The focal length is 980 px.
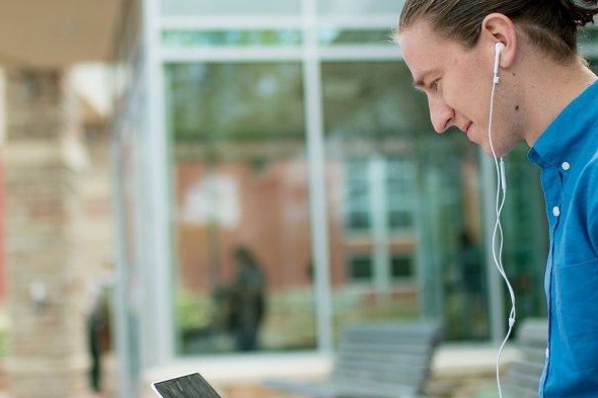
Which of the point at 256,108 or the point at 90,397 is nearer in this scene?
the point at 256,108

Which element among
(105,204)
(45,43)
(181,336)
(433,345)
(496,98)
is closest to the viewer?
(496,98)

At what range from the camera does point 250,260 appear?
341 inches

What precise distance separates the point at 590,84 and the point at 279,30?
6.30 meters

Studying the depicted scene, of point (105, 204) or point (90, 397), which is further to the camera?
point (105, 204)

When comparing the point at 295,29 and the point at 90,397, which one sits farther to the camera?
the point at 90,397

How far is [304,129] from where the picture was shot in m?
7.80

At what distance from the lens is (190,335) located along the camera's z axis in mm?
7466

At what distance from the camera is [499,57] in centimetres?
142

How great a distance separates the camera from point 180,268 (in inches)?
299

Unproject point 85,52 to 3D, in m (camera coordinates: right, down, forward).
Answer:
(-2.53, -1.74, 11.68)

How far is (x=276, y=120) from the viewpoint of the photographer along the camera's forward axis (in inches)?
319

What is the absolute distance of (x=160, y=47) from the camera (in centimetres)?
745

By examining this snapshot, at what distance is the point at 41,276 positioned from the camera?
473 inches

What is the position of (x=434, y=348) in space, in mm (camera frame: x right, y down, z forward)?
(757, 840, 5492)

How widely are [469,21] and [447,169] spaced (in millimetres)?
7021

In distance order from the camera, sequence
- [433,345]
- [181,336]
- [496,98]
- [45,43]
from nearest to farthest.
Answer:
[496,98] < [433,345] < [181,336] < [45,43]

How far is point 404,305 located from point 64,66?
228 inches

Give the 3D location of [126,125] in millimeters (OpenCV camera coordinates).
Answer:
(-1794, -767, 10199)

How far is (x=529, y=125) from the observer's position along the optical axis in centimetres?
147

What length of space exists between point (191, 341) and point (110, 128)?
5.45m

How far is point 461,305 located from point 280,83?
2317 millimetres

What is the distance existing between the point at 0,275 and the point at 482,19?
23663 millimetres
